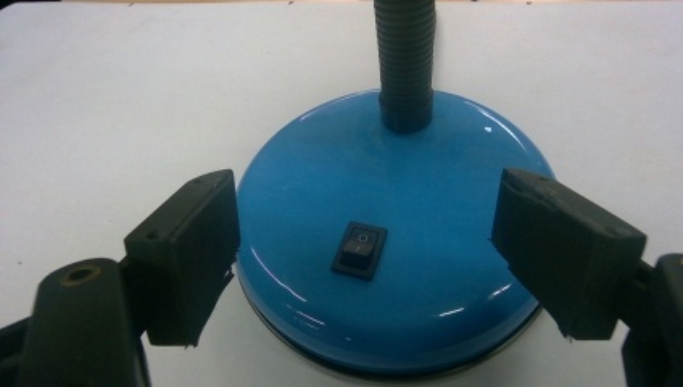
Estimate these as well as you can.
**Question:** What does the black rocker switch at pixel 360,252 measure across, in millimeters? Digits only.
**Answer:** 14

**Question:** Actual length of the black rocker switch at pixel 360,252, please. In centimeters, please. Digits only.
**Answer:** 2.0

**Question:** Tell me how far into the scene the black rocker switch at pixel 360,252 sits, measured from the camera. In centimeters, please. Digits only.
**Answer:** 12.3

